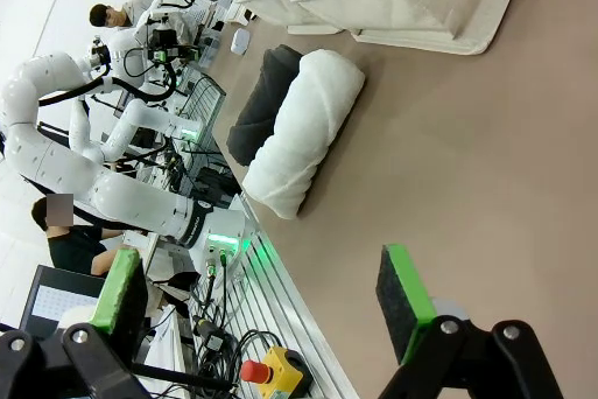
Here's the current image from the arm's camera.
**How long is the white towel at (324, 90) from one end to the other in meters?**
Around 0.203 m.

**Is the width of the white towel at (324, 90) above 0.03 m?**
Yes.

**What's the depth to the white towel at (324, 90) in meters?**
Around 0.493 m.

